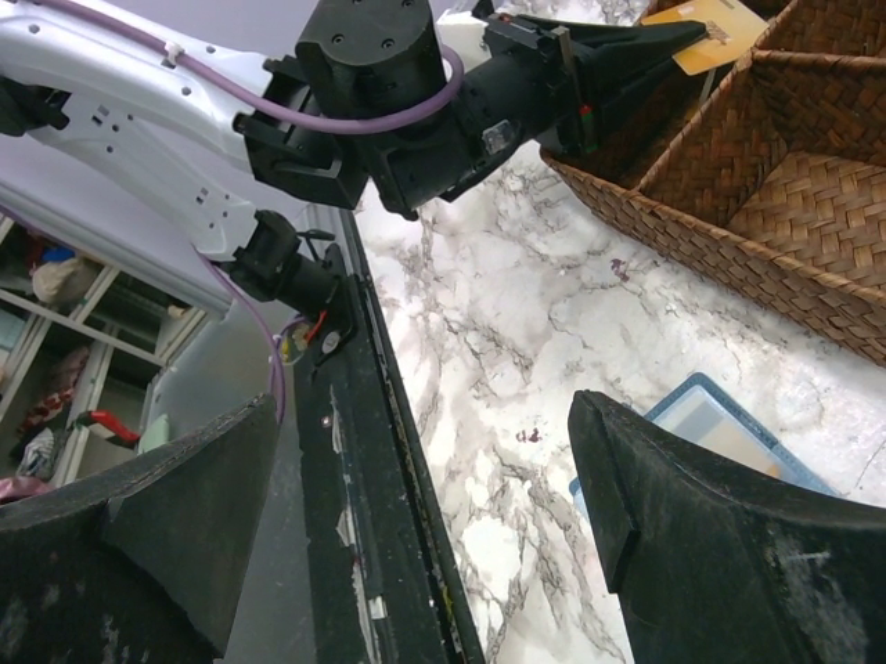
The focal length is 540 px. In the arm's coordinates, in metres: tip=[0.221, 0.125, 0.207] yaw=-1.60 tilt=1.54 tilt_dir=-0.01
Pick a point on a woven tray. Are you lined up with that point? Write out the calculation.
Woven tray: pixel (757, 187)
Going straight down, the gripper lands at: (698, 559)
Offset right in the picture ≈ 0.100 m
Offset up in the picture ≈ 0.200 m
Picture right, in the arm's axes = (cos(yaw), sin(yaw)) = (cos(-1.60), sin(-1.60)) = (-0.029, -1.000)
Picture up, in the arm's axes = (-sin(yaw), cos(yaw)) = (1.000, -0.029)
Move = offset right * picture right + offset up * picture up = 0.100 * (-0.029, -1.000) + 0.200 * (1.000, -0.029) = (0.197, -0.106) m
Target = tip + move = (0.221, 0.125) + (0.197, -0.106) = (0.418, 0.019) m
Length of the move = sqrt(0.197^2 + (-0.106)^2) = 0.224 m
Lined up (within 0.02 m)? 0.224 >= 0.02, so no
